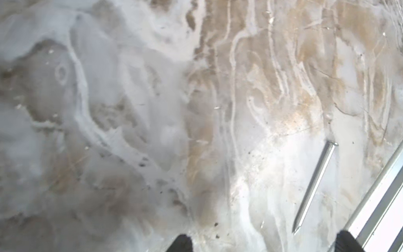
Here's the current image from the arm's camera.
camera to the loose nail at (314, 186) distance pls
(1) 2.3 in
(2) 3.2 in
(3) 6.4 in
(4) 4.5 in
(3)
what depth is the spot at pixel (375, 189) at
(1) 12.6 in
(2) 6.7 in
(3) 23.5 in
(2)
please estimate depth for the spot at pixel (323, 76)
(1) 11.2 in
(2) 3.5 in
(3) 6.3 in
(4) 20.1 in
(3)
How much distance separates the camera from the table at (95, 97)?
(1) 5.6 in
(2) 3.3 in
(1)
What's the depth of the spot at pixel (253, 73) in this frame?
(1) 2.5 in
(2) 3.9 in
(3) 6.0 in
(3)
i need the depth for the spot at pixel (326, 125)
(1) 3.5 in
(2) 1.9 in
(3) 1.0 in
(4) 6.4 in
(4)
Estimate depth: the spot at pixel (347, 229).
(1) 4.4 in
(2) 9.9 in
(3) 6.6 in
(3)
